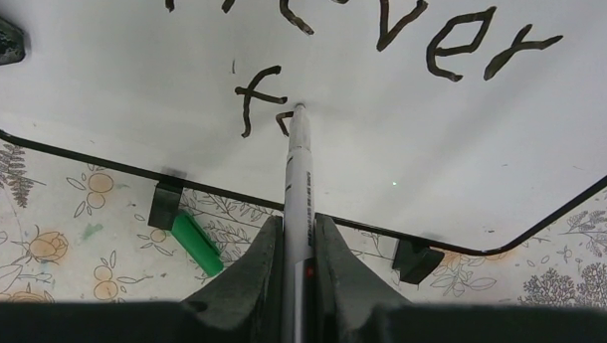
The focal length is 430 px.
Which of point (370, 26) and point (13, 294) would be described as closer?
point (370, 26)

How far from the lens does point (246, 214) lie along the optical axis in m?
0.258

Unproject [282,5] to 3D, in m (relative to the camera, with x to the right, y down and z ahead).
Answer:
(-0.007, -0.058, 0.149)

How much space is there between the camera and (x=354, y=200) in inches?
9.16

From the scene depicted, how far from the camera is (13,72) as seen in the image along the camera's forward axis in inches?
7.04

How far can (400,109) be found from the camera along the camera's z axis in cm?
18.2

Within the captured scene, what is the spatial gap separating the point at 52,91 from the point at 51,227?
0.085 m

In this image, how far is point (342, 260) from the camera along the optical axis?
10.1 centimetres

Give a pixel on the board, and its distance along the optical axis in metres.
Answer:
(473, 159), 0.203 metres

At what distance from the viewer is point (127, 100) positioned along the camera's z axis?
0.187 meters

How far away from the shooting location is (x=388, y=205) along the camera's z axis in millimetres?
234

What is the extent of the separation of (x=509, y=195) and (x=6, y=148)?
267mm

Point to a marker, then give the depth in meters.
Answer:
(298,178), 0.147 meters

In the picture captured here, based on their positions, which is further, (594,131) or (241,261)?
(594,131)

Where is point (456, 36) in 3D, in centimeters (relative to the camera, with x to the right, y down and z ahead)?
(5.5, -4.8, 15.4)

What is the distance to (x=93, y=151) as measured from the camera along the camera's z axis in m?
0.215

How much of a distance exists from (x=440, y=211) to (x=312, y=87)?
0.108 m

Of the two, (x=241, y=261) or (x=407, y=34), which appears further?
(x=407, y=34)

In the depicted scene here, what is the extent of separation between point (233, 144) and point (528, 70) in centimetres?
12.9
